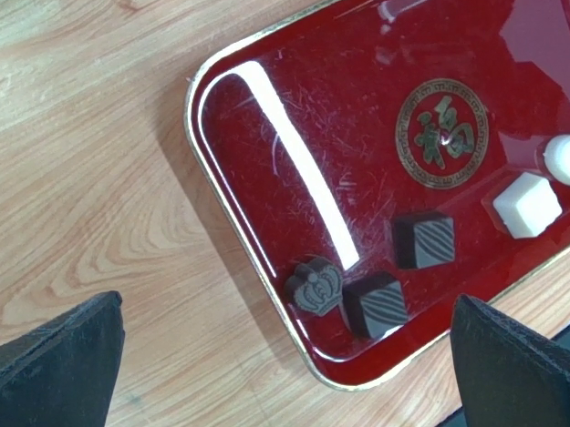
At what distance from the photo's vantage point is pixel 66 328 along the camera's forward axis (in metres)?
0.114

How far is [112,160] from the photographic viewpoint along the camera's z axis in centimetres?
24.9

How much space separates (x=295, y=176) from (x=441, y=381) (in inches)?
5.56

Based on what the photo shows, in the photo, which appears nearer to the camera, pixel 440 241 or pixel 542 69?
pixel 440 241

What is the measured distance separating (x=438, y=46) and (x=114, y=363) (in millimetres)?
228

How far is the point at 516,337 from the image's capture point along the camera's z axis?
0.109m

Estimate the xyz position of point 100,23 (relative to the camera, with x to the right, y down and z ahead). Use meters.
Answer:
(-0.075, -0.077, 0.243)

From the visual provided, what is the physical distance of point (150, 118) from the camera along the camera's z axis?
0.832 feet

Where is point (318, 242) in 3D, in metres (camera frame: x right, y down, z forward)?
(0.016, 0.014, 0.282)

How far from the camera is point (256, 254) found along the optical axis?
257 mm

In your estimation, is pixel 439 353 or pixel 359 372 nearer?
pixel 359 372

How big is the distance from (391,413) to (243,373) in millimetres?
87

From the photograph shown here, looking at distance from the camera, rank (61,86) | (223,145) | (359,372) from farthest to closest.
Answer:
(359,372)
(223,145)
(61,86)

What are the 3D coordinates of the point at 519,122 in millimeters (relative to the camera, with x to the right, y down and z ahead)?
(125, -48, 316)

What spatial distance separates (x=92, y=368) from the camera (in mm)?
124

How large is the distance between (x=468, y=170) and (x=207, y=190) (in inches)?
5.40

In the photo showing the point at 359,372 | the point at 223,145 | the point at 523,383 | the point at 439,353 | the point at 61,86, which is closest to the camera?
the point at 523,383

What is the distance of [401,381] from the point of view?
0.308 meters

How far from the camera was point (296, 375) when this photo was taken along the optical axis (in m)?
0.287

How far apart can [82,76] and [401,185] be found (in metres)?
0.155

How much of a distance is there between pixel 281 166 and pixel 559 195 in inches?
6.44

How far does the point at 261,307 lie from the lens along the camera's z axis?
278mm

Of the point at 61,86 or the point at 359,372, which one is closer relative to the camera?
the point at 61,86
